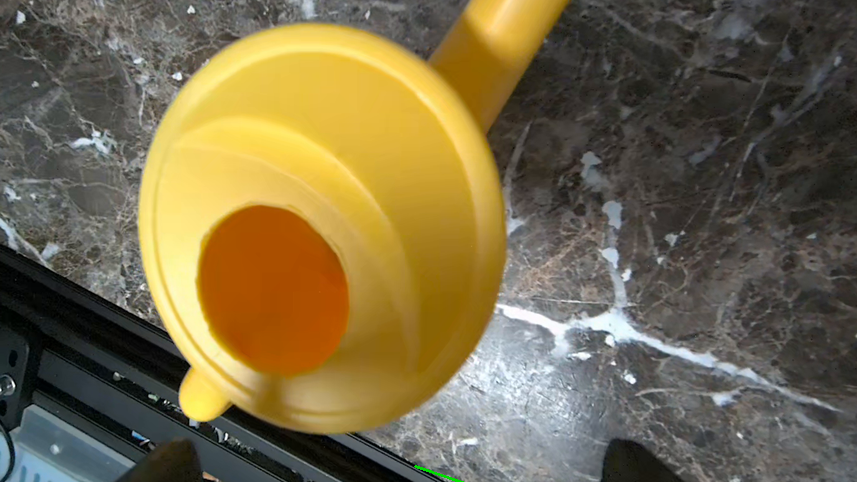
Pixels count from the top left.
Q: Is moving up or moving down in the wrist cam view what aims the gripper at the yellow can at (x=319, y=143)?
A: up
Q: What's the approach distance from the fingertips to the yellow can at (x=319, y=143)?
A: 2.8 cm
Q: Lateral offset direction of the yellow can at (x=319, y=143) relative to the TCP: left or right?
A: left
